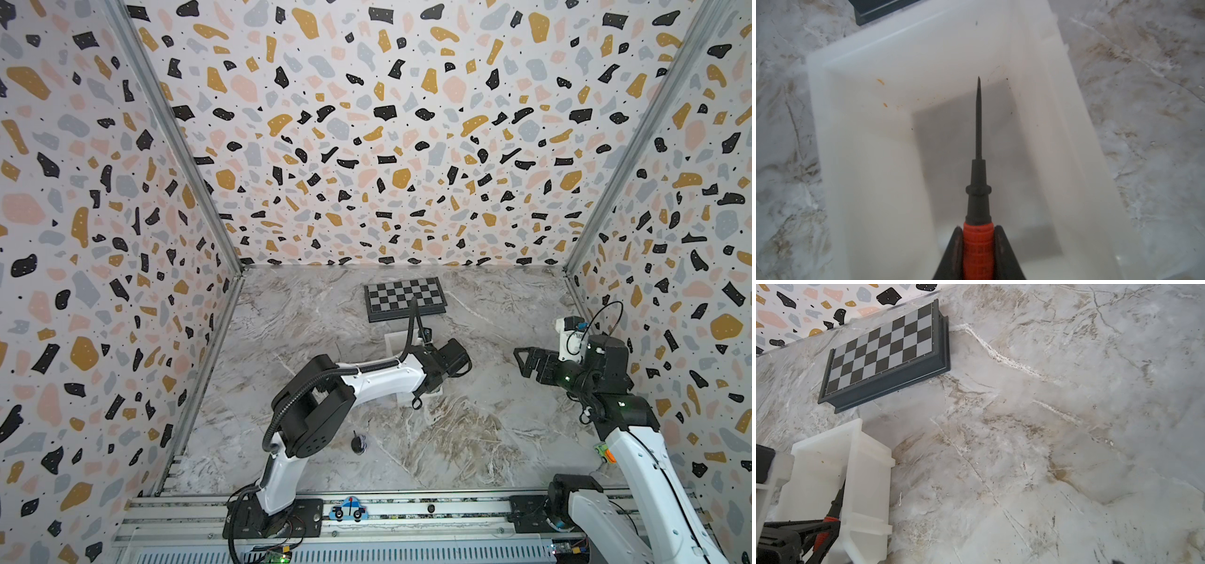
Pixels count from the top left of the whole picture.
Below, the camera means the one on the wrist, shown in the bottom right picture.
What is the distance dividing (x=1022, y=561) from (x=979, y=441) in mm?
144

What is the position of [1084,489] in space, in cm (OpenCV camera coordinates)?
(11.0, 6.6, 26.4)

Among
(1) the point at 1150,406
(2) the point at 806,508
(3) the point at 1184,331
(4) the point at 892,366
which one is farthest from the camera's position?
(4) the point at 892,366

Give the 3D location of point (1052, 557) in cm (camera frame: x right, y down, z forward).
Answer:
(7.2, 12.5, 24.9)

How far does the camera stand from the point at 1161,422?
26.4 centimetres

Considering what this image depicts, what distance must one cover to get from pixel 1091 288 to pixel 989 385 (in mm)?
200

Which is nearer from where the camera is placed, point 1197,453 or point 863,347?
point 1197,453

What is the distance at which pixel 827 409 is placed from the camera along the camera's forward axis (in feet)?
1.645

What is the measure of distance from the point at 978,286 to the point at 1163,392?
1.166ft

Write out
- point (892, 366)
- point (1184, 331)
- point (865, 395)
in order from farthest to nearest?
1. point (865, 395)
2. point (892, 366)
3. point (1184, 331)

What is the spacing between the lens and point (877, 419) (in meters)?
0.434

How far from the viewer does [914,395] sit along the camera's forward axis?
1.399 ft

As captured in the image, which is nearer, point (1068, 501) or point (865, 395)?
point (1068, 501)

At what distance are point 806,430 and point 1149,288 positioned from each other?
2.010 ft

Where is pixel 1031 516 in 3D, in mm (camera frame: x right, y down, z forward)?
(56, 95, 273)

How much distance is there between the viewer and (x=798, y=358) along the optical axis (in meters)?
0.638

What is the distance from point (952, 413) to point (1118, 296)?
0.905ft

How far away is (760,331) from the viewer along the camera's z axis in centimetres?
69.7

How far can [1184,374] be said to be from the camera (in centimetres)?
27.6

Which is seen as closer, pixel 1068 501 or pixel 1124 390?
pixel 1068 501

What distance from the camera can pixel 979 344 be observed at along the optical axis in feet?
1.372

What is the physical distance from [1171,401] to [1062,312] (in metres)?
0.189

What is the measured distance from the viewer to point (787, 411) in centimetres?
55.6
